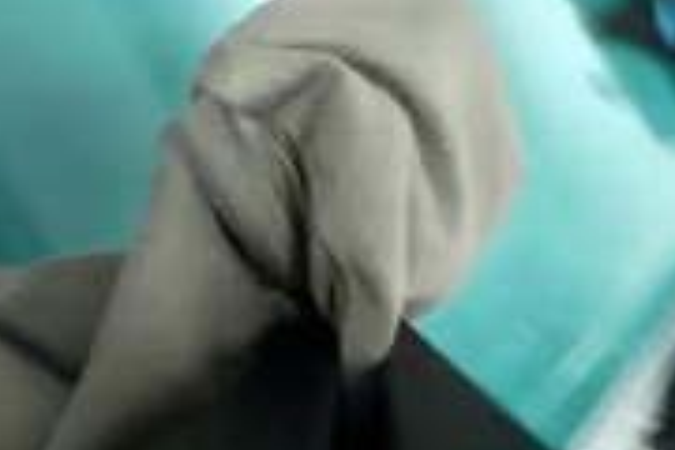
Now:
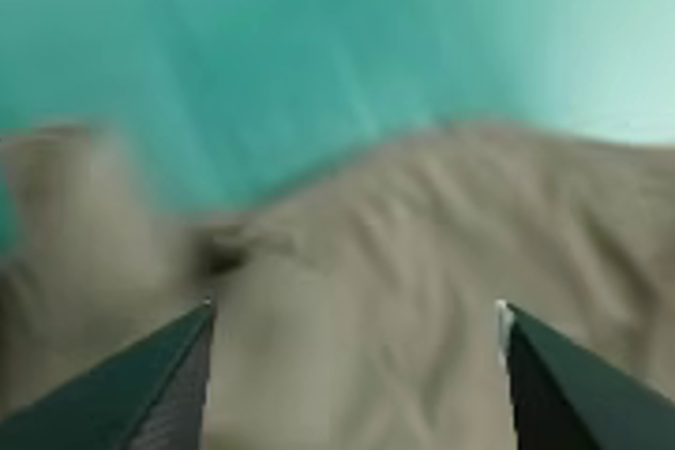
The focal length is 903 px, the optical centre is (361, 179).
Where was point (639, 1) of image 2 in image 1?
out of view
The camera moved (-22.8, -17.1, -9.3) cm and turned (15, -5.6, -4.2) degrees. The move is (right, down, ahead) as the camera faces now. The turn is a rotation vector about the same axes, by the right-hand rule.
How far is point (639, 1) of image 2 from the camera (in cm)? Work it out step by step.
Same point in image 1: out of view, so can't triangulate
Estimated depth ≈ 60.0 cm
